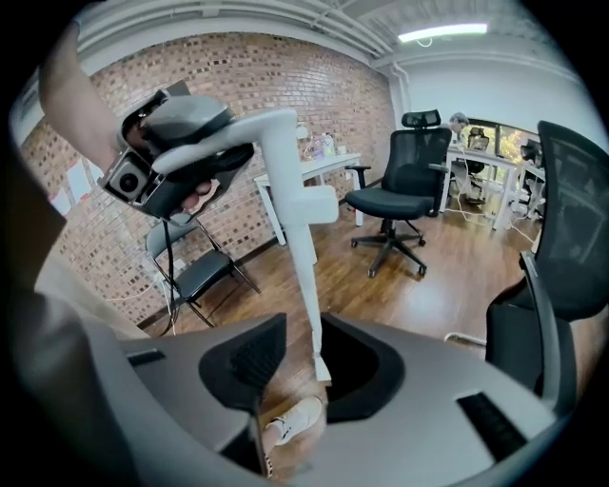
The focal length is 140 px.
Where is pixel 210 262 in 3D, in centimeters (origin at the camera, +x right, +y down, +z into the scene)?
(-63.8, 14.9, 89.7)

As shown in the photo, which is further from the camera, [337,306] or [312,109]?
[312,109]

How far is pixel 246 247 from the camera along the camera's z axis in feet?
4.808

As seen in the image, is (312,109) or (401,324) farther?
(312,109)

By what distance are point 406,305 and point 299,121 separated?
1.922 metres

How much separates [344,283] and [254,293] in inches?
28.77

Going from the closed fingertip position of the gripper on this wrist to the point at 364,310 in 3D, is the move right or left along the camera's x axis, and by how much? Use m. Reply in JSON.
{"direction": "right", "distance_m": 0.391}

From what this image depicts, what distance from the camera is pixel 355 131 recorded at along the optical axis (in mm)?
1810

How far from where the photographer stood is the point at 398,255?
3.459 feet

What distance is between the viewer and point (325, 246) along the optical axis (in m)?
1.399

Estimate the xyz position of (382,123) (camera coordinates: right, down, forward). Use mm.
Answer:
(1558, -2322, 2116)

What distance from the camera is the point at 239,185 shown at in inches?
47.64

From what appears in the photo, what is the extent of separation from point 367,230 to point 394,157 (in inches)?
29.62

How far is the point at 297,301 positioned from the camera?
0.974 m

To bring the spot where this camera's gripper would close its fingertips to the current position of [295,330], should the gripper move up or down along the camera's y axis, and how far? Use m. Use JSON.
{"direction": "down", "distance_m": 0.496}

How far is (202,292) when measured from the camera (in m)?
0.721

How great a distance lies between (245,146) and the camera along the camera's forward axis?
82 millimetres

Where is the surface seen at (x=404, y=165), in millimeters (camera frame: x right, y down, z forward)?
(793, -594, 894)

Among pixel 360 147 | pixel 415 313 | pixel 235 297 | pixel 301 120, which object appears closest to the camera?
pixel 415 313

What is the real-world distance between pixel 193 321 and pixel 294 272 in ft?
3.316

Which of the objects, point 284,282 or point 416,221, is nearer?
point 284,282

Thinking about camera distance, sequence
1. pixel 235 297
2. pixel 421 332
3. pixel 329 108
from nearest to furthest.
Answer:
pixel 421 332 < pixel 235 297 < pixel 329 108

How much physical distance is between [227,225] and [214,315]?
810 mm

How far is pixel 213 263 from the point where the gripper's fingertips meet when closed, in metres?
0.971

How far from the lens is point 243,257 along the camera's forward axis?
146.9 centimetres

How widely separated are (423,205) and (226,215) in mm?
1479

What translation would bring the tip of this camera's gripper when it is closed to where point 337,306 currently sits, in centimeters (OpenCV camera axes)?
(23.2, 36.7, 75.8)
